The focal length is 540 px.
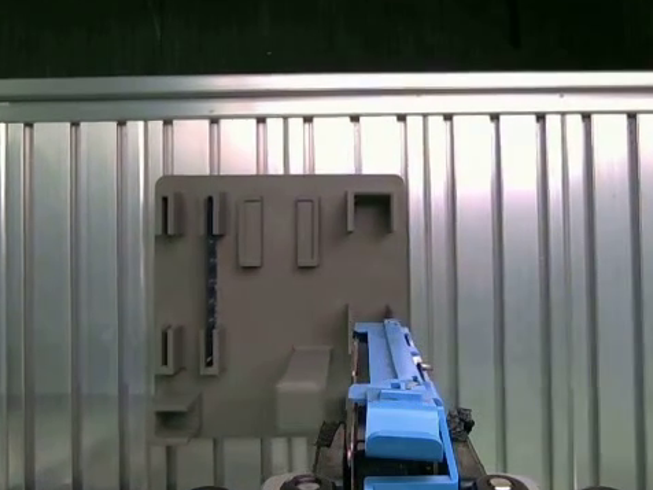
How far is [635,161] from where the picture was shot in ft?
1.459

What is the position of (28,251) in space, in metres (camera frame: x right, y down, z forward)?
(-0.251, 0.005, 0.470)

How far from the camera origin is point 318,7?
1239mm

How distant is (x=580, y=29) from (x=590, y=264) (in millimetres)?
1006

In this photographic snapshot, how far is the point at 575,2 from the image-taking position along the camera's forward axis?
1218mm

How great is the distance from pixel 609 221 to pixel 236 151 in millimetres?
322

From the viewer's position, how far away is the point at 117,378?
0.469 metres

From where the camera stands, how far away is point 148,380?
1.535 ft

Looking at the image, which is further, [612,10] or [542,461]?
[612,10]

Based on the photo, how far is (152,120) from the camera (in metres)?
0.463

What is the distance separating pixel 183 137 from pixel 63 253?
0.139 meters

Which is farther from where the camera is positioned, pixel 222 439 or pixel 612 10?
pixel 612 10

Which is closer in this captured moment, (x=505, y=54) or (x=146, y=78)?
(x=146, y=78)

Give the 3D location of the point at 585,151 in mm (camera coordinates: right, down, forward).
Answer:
(221, -80, 446)

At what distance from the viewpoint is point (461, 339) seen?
455 millimetres

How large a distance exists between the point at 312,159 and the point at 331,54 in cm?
86.7

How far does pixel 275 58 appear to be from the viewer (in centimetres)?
124.7

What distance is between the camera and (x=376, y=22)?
4.048 feet

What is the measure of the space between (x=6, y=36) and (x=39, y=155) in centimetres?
104.3

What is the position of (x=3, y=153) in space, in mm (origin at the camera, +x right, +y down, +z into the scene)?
(-273, -78, 469)

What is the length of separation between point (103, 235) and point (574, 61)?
3.793ft
